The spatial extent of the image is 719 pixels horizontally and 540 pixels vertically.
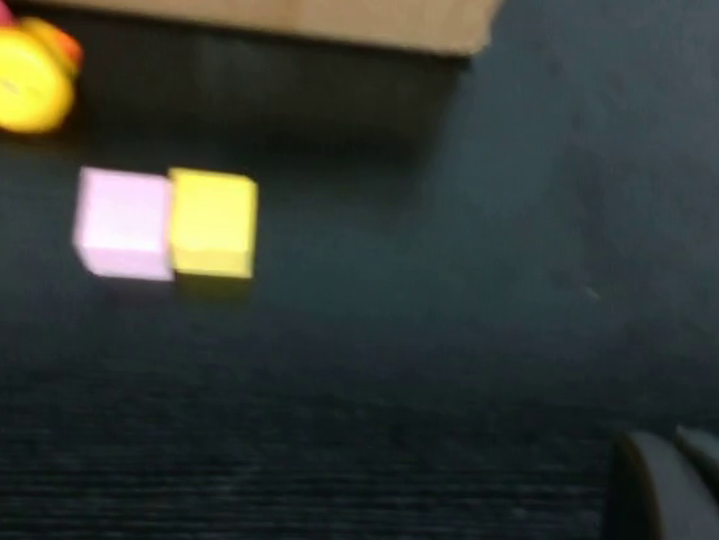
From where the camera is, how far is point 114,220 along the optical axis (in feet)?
1.153

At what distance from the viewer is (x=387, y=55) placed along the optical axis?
0.451 m

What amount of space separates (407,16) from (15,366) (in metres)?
0.261

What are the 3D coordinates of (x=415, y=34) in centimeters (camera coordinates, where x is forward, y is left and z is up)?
(43.7, -3.1, 12.9)

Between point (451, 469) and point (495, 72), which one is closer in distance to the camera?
point (451, 469)

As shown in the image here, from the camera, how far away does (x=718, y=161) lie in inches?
18.31

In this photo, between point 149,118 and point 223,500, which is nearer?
point 223,500

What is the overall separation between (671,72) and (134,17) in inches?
12.29

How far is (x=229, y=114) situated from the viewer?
1.383ft

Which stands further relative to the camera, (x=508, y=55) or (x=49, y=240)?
(x=508, y=55)

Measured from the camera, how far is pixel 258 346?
0.380 meters

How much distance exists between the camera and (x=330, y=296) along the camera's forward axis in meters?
0.395

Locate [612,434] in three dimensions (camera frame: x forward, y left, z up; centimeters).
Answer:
(39.6, -12.5, -8.1)

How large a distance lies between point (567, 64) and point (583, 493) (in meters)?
0.244

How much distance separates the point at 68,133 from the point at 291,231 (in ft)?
0.401

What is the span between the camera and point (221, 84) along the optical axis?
427 mm

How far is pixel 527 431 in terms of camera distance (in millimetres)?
389

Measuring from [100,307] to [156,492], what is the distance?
0.295 ft

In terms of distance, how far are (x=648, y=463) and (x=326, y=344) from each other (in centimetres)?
28.7

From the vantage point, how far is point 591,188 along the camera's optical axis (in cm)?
44.4

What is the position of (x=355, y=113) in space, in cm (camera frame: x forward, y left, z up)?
(43.5, 0.2, 8.6)
